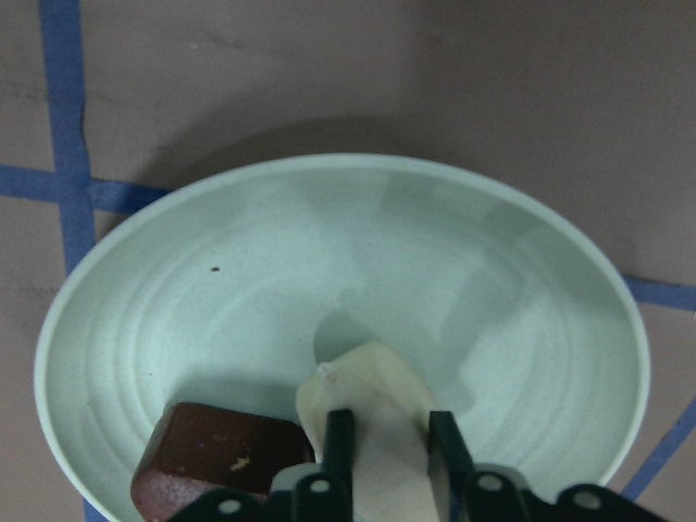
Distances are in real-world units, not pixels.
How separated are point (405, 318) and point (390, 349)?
0.013m

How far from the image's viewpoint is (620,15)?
13.0 centimetres

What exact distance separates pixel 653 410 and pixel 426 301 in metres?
0.113

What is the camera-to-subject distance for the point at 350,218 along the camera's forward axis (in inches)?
6.00

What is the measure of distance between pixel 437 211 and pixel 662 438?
15.6 cm

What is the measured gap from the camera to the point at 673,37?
132mm

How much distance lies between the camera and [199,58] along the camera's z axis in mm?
133

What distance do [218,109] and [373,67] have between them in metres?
0.044

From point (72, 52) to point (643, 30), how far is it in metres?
0.150

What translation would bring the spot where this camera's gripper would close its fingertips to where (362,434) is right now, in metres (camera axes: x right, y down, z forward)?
(-0.009, -0.007, -0.012)

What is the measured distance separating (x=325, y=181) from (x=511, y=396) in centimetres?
11.7

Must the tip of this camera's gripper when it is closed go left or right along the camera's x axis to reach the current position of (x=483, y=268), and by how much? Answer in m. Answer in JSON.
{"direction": "right", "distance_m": 0.030}

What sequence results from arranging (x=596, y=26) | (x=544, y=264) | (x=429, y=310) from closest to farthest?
(x=596, y=26) < (x=544, y=264) < (x=429, y=310)

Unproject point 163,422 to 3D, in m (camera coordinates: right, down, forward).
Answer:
(-0.068, 0.058, 0.180)

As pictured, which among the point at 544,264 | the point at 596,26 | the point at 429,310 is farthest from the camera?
the point at 429,310

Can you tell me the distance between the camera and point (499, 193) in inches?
4.93

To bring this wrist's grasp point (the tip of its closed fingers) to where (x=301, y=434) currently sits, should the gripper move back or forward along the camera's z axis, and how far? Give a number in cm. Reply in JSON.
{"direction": "forward", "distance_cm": 2.8}

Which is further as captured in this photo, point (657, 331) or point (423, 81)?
point (657, 331)

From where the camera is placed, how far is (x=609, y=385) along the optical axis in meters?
0.173

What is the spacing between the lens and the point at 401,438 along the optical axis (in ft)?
0.492

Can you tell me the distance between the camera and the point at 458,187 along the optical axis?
127mm

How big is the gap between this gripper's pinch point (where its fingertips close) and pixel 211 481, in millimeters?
59

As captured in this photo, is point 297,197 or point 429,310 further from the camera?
point 429,310

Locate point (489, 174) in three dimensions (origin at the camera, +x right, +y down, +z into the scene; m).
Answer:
(0.041, -0.026, 0.151)

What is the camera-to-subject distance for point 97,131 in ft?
0.466

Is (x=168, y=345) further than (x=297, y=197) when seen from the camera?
Yes

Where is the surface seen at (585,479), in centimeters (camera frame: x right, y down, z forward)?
(9.0, 8.4, 19.3)
